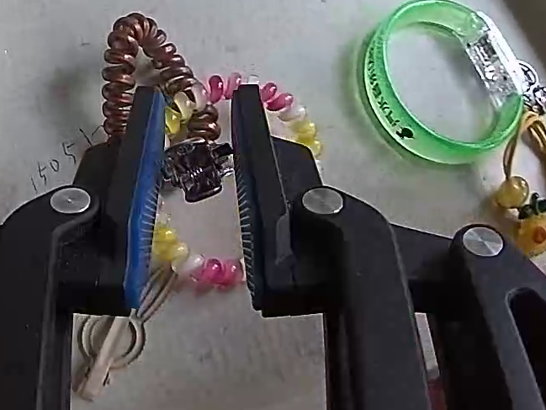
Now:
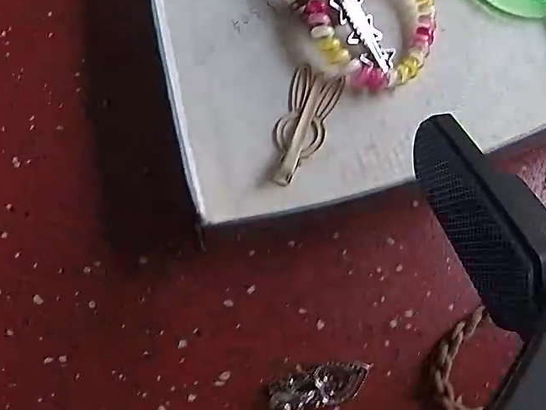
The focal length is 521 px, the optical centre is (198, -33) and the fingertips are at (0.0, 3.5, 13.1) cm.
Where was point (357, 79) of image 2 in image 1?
[193, 276]
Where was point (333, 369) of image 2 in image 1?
out of view
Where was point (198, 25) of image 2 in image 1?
out of view
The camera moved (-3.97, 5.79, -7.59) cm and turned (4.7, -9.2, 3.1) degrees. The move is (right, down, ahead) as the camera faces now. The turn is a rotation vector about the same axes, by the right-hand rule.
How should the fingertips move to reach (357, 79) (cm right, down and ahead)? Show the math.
Same point in image 1: (193, 276)
Lens distortion: too large to triangulate
Depth by eye ≈ 20.4 cm
Right of the camera ≈ 6.5 cm
Down from the camera ≈ 4.6 cm
Offset = (right, down, depth) - fingertips = (6.5, 4.6, 20.4) - (0.0, 3.5, 13.1) = (6.5, 1.1, 7.3) cm
Would closing now pinch that exact spot? no
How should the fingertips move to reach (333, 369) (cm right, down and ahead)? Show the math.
Same point in image 1: out of view, so can't triangulate
Depth by eye ≈ 13.0 cm
Right of the camera ≈ 4.5 cm
Down from the camera ≈ 13.3 cm
Offset = (right, down, depth) - fingertips = (4.5, 13.3, 13.0) - (0.0, 3.5, 13.1) = (4.5, 9.8, -0.1) cm
Would closing now pinch that exact spot? no
